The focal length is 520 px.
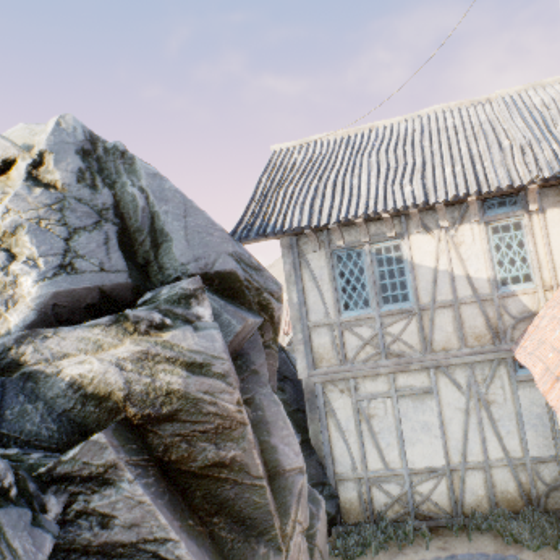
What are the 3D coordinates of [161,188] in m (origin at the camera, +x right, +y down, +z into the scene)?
(-1.56, -1.26, 7.39)

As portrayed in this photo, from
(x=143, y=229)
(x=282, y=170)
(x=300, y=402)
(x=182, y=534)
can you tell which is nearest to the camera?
(x=182, y=534)

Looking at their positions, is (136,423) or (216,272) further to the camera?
(216,272)

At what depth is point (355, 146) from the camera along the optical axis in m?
12.4

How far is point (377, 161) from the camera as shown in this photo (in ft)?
36.6

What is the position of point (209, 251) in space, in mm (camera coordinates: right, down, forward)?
(-885, -386, 7129)

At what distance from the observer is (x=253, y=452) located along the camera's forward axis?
5767mm

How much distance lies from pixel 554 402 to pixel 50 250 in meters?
5.21

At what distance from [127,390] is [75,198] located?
2.58 m

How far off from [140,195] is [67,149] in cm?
105

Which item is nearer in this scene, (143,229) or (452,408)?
(143,229)

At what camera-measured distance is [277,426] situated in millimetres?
6750

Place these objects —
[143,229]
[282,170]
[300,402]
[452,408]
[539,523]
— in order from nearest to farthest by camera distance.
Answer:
[143,229] < [539,523] < [452,408] < [300,402] < [282,170]

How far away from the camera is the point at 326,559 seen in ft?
24.3

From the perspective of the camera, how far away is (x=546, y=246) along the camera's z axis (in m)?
8.68

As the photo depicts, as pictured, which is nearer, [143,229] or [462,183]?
[143,229]

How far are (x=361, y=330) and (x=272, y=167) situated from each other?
514 cm

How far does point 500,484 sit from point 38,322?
776 cm

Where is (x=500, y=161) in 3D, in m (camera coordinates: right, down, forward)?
(4.17, -2.25, 9.18)

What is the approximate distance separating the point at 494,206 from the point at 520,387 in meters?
3.34

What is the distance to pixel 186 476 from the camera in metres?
5.66

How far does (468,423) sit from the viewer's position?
9070 mm

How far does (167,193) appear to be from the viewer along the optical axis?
24.2 ft
